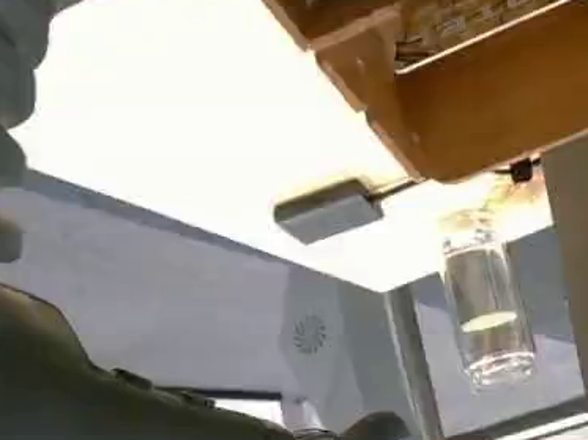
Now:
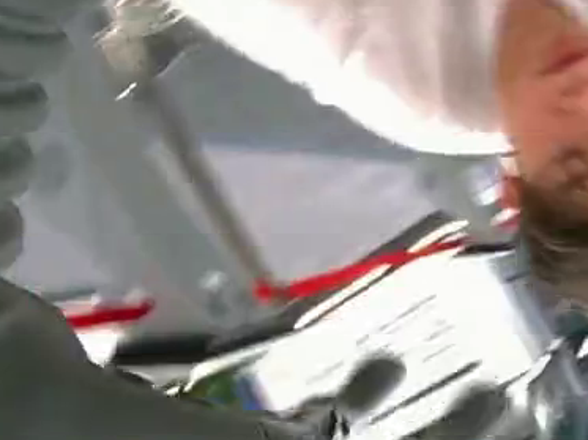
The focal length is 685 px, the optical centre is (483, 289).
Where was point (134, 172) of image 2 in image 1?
[374, 356]
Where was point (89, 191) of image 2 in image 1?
[334, 363]
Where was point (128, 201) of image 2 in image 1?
[363, 381]
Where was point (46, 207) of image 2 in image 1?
[295, 363]
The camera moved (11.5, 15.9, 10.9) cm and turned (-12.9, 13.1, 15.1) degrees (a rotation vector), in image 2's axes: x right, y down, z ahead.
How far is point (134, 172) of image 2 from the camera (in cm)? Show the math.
Match in image 1: (374, 356)
Lens distortion: small
Corrected for the turn = (374, 356) rotated by (12.9, -13.1, -15.1) degrees = (208, 251)
Shift in y = 251 - 172 = 79 px
Pixels from centre = 251 - 289 = -38 px
Depth = (focal length × move down - pixels from centre × move ahead) / shift = (685 × 15.9 - (-38) × 10.9) / 79 = (10891.5 - (-414.2)) / 79 = 11305.7 / 79 = 143.1 cm
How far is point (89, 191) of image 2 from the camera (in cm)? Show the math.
Match in image 1: (334, 363)
Lens distortion: small
Corrected for the turn = (334, 363) rotated by (12.9, -13.1, -15.1) degrees = (167, 270)
Shift in y = 270 - 191 = 79 px
Pixels from centre = 270 - 289 = -19 px
Depth = (focal length × move down - pixels from centre × move ahead) / shift = (685 × 15.9 - (-19) × 10.9) / 79 = (10891.5 - (-207.1)) / 79 = 11098.6 / 79 = 140.5 cm
